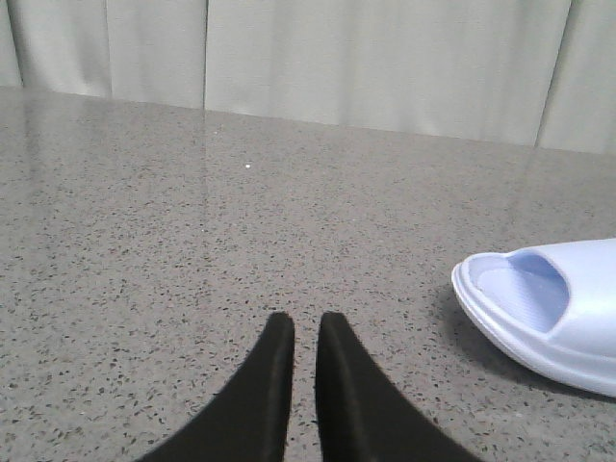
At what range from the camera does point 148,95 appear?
614 millimetres

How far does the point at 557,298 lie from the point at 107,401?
0.212 meters

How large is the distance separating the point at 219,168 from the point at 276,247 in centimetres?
15.0

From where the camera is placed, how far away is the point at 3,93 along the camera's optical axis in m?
0.589

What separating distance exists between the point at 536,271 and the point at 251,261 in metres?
0.167

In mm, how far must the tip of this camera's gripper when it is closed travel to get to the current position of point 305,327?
133

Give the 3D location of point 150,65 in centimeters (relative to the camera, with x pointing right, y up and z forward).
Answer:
(-19.8, 18.3, 59.8)

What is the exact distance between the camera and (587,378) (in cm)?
21.7

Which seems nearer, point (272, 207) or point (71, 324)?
point (71, 324)

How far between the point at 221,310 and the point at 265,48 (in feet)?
1.377

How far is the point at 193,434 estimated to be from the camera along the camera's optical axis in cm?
6.5

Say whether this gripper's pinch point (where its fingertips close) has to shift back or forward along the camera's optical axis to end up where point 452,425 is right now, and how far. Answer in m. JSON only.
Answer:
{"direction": "forward", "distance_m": 0.084}

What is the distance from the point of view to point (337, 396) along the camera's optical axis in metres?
0.081

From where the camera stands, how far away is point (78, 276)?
26.7 cm

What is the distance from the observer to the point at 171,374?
0.684 feet

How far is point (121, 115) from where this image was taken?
56.3 cm

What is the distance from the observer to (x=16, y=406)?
0.185m

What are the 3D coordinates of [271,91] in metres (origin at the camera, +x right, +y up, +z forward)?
(-0.047, 0.154, 0.609)

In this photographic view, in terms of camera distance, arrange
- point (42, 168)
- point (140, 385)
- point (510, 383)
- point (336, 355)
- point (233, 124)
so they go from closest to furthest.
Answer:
point (336, 355)
point (140, 385)
point (510, 383)
point (42, 168)
point (233, 124)

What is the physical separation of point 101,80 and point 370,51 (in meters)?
0.340

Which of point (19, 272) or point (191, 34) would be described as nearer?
point (19, 272)

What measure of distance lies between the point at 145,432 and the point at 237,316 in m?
0.077

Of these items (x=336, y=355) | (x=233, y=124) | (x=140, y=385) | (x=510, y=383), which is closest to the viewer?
(x=336, y=355)

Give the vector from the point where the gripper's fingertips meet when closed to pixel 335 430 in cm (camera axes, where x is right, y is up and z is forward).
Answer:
(0.5, -0.4, -3.6)

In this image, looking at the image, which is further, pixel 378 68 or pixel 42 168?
pixel 378 68

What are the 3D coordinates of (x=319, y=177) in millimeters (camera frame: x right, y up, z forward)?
(10, 33, 447)

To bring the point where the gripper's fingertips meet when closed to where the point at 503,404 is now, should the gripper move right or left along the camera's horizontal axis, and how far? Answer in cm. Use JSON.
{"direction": "right", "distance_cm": 8.8}
